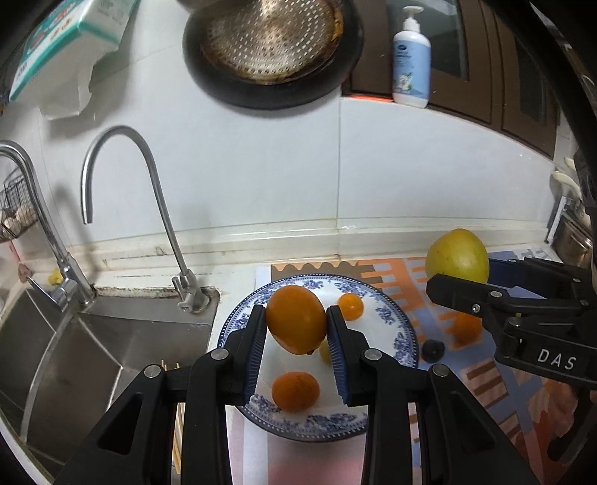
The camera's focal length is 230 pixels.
Tell me the distance from the viewpoint to pixel column 133, row 139. No need to be exact. Tell me briefly.

Depth: 6 in.

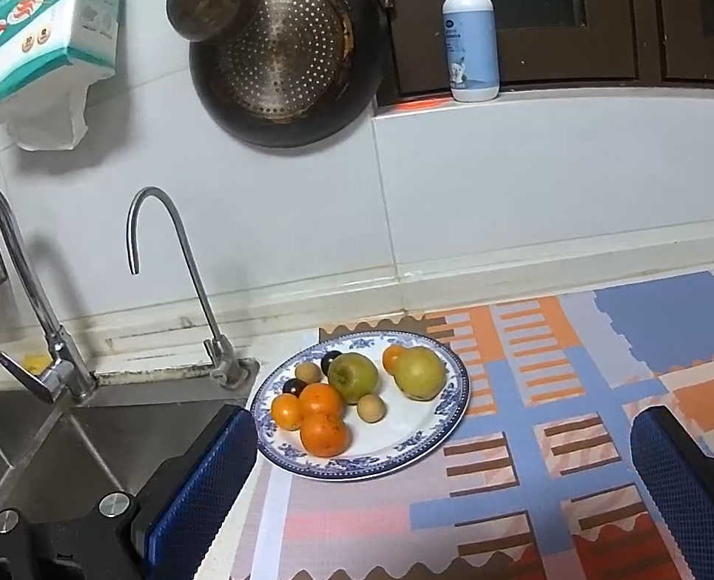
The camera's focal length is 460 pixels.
Tell me the distance from the viewpoint to pixel column 636, row 530. No need to be exact. Tell me briefly.

Depth: 9 in.

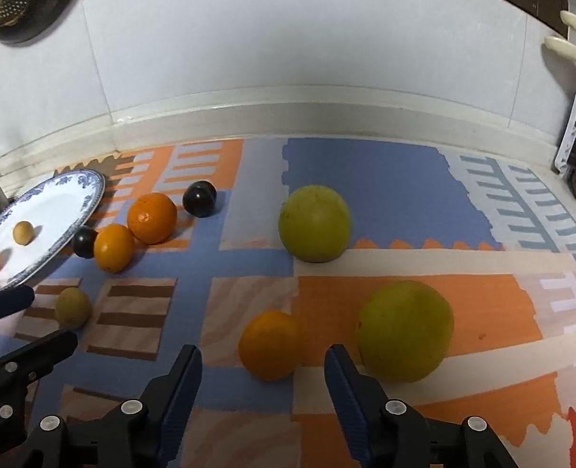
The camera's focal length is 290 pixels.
Tell me the distance from the viewpoint to pixel column 45, row 201. No need to be exact. Tell me briefly.

Depth: 11 in.

